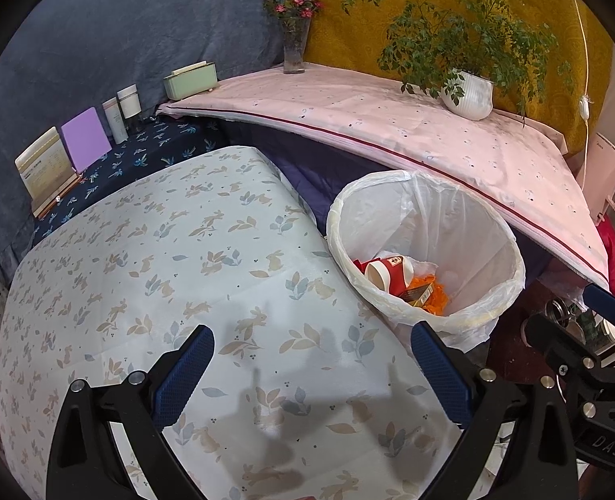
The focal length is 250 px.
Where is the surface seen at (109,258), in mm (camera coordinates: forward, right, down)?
(259, -273, 11)

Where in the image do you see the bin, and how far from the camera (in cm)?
[426,249], 39.8 cm

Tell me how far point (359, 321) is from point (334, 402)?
71 mm

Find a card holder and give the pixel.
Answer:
(45,165)

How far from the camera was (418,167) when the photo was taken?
33.9 centimetres

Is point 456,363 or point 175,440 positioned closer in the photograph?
point 456,363

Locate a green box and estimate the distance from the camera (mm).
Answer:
(191, 79), 650 mm

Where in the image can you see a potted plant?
(468, 93)

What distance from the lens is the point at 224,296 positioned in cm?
21.9

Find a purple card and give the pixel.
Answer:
[87, 139]

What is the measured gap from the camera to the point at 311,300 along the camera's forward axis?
213 mm

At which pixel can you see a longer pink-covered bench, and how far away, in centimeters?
(410, 129), 40.1 centimeters

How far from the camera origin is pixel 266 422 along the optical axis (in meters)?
0.147

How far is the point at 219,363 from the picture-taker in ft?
0.584

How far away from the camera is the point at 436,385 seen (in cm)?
7.7

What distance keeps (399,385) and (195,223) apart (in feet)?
0.929

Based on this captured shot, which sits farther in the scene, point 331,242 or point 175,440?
point 331,242

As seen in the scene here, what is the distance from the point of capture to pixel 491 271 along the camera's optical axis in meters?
0.270

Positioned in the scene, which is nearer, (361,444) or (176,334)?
(361,444)

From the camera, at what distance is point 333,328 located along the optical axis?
194 mm

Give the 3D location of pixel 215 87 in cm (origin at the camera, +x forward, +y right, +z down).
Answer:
(75.5, -35.9, -63.0)

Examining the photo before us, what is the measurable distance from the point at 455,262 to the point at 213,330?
373mm

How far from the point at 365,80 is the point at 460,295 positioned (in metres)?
0.821
